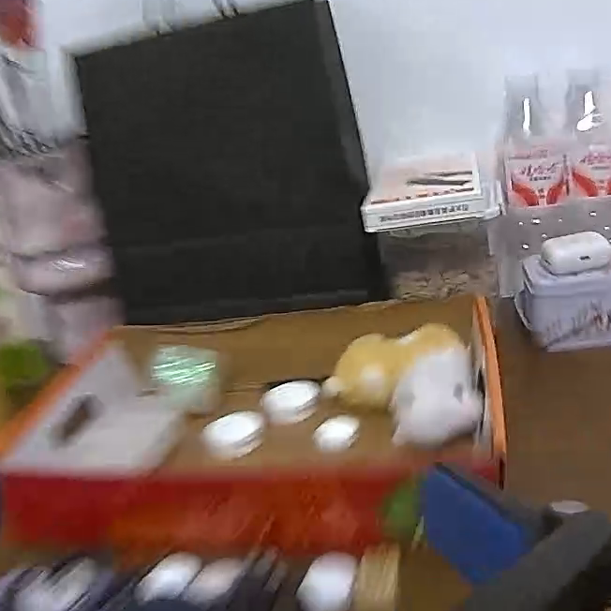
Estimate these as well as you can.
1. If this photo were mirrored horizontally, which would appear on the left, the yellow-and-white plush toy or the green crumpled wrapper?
The yellow-and-white plush toy.
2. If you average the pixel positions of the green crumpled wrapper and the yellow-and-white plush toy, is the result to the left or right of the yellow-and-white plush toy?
Left.
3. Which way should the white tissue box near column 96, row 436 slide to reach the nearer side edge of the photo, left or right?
Left.
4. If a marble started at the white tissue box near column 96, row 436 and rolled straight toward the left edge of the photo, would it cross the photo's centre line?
No.
